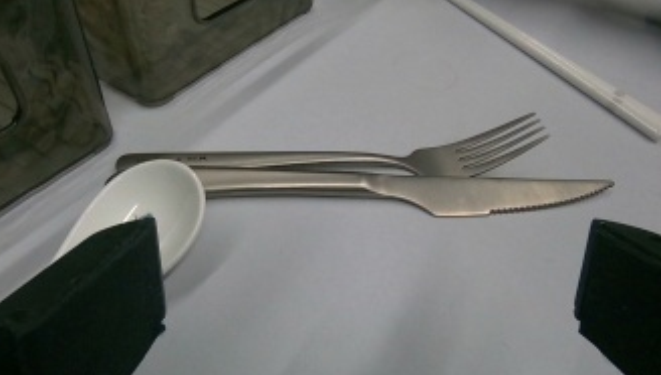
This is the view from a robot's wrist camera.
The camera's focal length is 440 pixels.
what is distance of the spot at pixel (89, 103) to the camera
18.1 centimetres.
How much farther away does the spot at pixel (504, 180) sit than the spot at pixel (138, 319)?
13.5 centimetres.
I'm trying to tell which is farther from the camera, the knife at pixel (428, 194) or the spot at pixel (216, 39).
The spot at pixel (216, 39).
